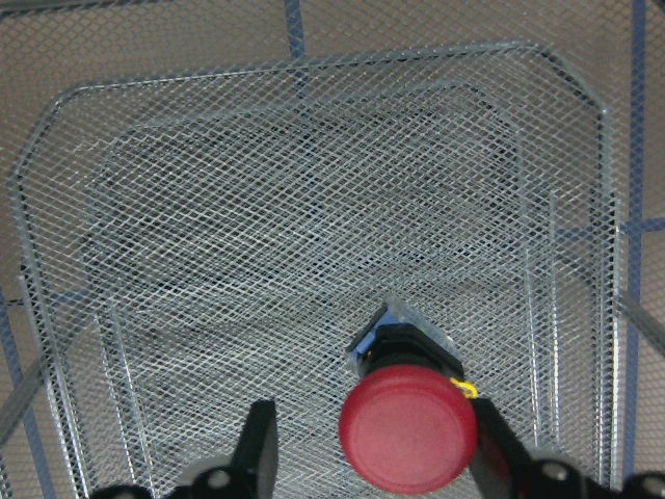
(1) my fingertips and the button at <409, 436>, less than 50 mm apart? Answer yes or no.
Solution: Yes
